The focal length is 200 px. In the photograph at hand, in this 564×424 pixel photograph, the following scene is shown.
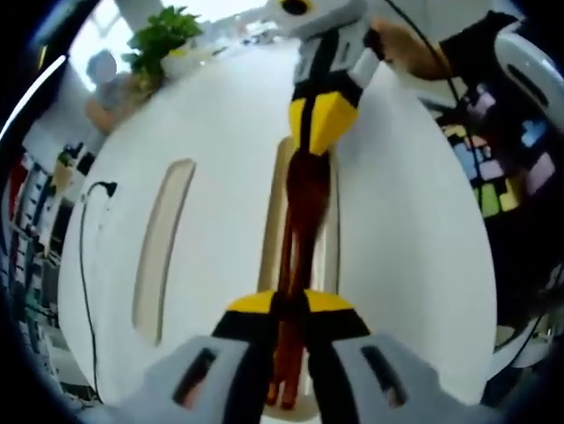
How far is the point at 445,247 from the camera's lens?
11.2 centimetres

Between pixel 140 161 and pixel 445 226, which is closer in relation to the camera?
pixel 445 226

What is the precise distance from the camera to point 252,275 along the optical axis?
0.15m

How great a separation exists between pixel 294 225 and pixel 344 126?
83 millimetres

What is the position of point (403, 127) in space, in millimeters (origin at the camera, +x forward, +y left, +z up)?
(172, -138, 96)

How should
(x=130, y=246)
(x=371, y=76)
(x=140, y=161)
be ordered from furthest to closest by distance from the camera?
(x=140, y=161) → (x=130, y=246) → (x=371, y=76)

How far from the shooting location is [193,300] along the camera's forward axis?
0.15 meters

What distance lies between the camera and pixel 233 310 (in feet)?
0.27

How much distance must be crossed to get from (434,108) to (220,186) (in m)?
0.44

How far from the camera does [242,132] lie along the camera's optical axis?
0.24m

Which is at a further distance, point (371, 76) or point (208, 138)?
point (208, 138)

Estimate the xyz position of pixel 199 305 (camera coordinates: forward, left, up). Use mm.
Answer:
(150, 76, -86)

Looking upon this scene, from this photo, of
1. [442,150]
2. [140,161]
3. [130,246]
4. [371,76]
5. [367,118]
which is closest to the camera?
[371,76]

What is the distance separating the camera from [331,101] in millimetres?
113

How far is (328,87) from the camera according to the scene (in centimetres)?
11.6

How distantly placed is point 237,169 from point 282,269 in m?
0.12

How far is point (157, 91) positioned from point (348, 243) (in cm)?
100.3

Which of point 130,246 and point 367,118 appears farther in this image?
point 130,246

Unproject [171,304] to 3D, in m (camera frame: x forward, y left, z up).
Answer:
(0.158, 0.115, -0.096)

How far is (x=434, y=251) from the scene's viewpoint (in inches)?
4.50

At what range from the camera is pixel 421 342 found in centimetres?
8.8

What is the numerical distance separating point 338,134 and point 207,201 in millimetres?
150

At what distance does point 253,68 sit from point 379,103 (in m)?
0.32
